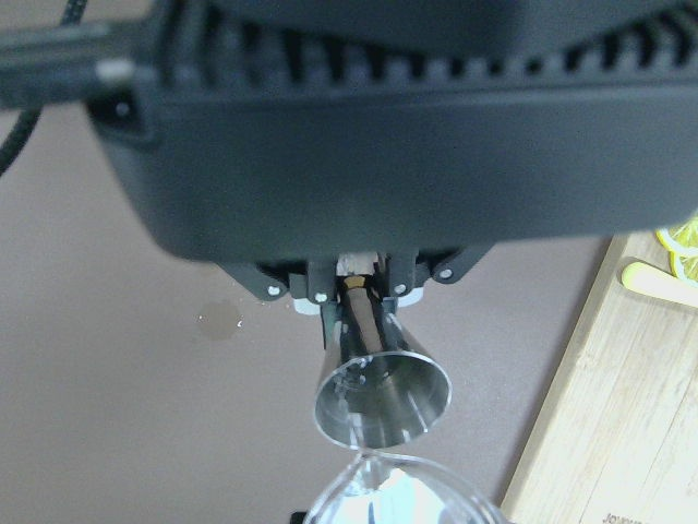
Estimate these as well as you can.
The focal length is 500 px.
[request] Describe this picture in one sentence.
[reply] A dark gripper holds a shiny metal cup tilted over a clear, shiny rim at the bottom edge, above a plain grey surface with a wooden board on the right.
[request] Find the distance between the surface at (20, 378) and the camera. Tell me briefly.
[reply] Maybe 34.2 centimetres.
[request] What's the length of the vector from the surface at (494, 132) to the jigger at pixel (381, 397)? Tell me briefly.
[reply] Just about 16.0 centimetres.
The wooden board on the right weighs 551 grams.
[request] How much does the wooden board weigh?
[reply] The wooden board weighs 551 grams.
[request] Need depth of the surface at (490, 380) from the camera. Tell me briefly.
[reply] About 40.3 centimetres from the camera.
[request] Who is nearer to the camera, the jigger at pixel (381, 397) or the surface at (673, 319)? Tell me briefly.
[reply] Should be the jigger at pixel (381, 397).
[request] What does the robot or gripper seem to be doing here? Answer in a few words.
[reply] Pouring from a metal cup
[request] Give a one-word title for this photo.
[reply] Pouring
